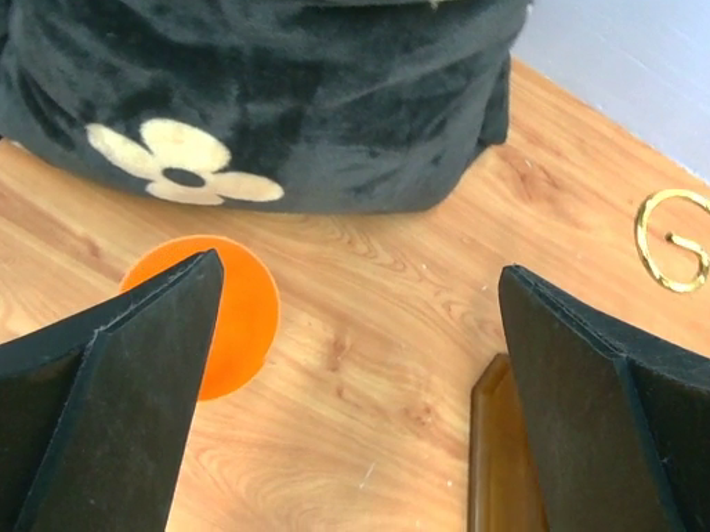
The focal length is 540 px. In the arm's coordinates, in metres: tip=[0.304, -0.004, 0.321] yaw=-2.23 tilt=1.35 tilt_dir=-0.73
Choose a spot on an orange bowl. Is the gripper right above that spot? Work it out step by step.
Orange bowl: at (247, 318)
Spot straight below the gripper: (262, 366)
Error right in the image ≈ -0.010 m
Error up in the image ≈ 0.025 m
Image right, in the arm's axes = (cos(yaw), sin(yaw)) = (cos(-2.23), sin(-2.23)) = (-0.612, -0.790)
Image up, in the arm's axes = (-sin(yaw), cos(yaw)) = (0.790, -0.612)
Move = error right * image right + error up * image up = -0.010 * (-0.612, -0.790) + 0.025 * (0.790, -0.612) = (0.026, -0.007) m
Target = tip + move = (0.304, -0.004) + (0.026, -0.007) = (0.330, -0.011) m
Distance to move = sqrt(0.026^2 + (-0.007)^2) = 0.027 m
Lined up (within 0.02 m)? 0.027 >= 0.02, so no
